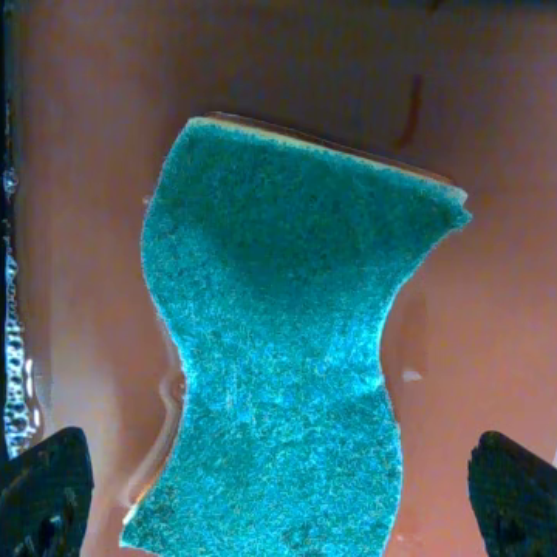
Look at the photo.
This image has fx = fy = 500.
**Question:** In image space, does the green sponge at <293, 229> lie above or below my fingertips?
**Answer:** Above

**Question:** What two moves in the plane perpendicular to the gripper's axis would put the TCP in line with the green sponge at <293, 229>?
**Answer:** Right: 0.1 in, up: 1.2 in

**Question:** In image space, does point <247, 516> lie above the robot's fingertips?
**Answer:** No

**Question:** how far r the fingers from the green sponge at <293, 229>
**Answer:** Approximately 1.9 in

